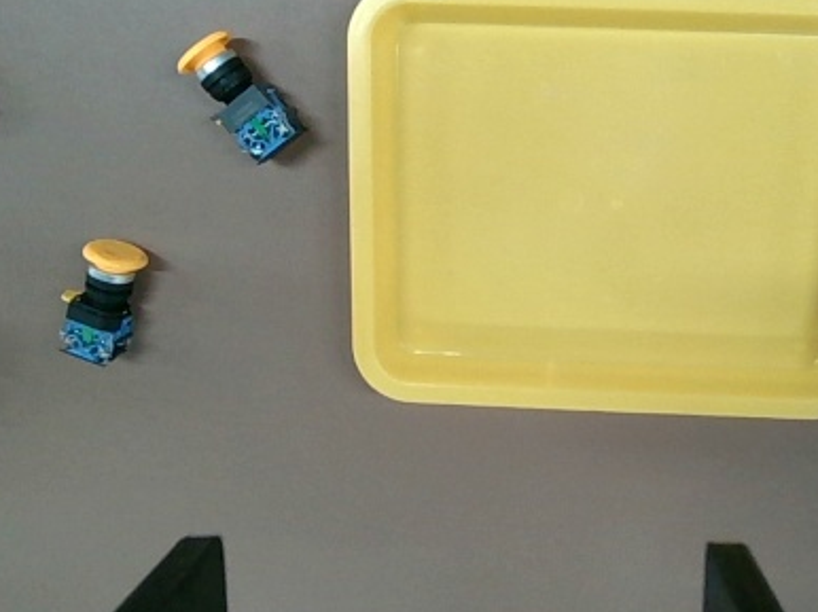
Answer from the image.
[request] What's the distance between the gripper's fingertips and the tray seen at (624, 187)? Tell me briefly.
[reply] Measured from the fingertips, the tray seen at (624, 187) is 0.385m away.
